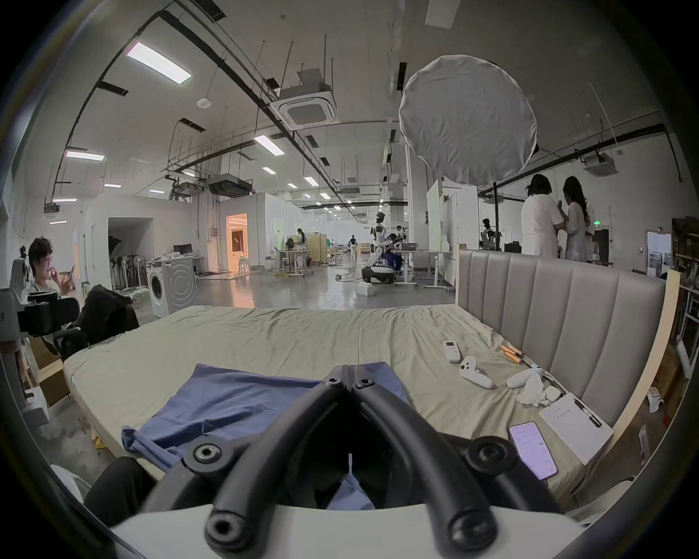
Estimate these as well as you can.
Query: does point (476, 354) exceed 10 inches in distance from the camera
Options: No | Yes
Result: Yes
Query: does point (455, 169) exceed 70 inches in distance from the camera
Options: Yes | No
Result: No
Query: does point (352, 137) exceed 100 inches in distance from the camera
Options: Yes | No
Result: Yes
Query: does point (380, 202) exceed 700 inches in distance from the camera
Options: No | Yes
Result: No
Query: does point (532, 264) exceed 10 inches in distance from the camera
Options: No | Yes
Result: Yes
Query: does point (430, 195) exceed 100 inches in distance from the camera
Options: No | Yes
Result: Yes
